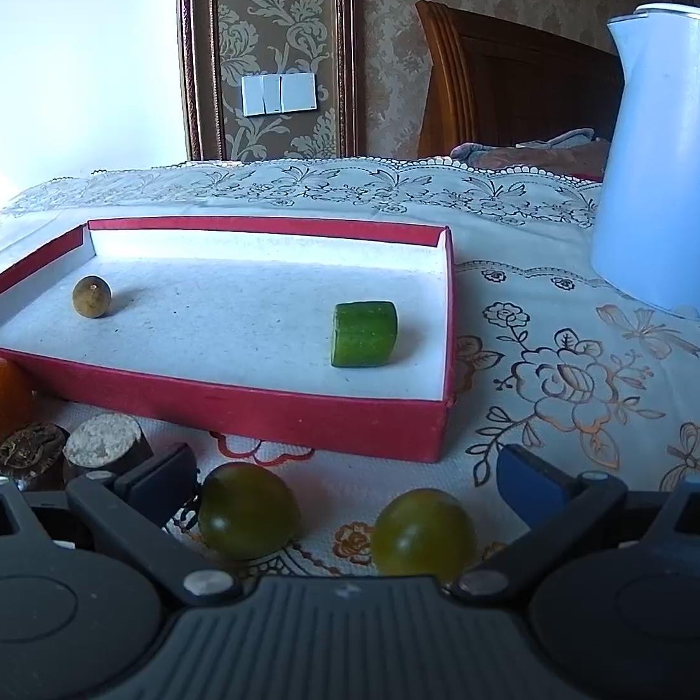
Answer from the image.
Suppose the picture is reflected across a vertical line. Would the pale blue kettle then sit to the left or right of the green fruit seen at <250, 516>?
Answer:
left
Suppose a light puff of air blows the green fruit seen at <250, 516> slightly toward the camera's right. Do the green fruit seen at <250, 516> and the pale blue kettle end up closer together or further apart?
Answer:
closer together
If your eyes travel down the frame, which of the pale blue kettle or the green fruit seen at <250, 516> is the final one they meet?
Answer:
the green fruit
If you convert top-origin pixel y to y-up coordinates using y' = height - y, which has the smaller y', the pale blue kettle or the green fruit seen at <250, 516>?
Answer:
the green fruit
